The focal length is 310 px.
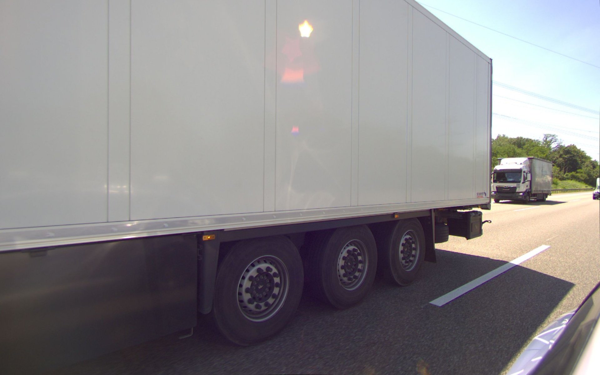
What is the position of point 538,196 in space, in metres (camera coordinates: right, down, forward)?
(21.01, 1.01, 26.88)

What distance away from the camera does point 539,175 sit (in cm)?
2570

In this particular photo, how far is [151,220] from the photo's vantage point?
2.09 meters

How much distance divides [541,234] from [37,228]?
1123cm

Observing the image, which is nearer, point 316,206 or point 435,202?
point 316,206

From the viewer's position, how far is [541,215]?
14462 mm

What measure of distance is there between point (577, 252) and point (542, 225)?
5.11 metres

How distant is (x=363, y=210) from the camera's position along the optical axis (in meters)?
3.81

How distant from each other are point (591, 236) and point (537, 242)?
2.60 meters

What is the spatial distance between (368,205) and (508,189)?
2711 centimetres

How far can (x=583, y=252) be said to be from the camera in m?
6.70

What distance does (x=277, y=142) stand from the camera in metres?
2.85

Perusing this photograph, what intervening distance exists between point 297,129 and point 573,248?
7.81m

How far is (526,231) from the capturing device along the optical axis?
31.7 feet

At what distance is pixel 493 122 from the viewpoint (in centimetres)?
642

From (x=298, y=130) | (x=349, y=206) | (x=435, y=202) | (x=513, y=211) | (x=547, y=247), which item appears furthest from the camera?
(x=513, y=211)

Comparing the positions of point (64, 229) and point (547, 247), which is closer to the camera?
point (64, 229)

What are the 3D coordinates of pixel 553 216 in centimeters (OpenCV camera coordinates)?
(1173, 142, 1412)

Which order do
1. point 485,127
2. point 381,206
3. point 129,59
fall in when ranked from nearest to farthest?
point 129,59 → point 381,206 → point 485,127

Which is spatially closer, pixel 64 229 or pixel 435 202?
pixel 64 229

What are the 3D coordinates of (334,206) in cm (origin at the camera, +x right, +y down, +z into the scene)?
(42, 23, 333)

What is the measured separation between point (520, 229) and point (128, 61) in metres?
11.7

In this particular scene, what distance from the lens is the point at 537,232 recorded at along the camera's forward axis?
9.31 m
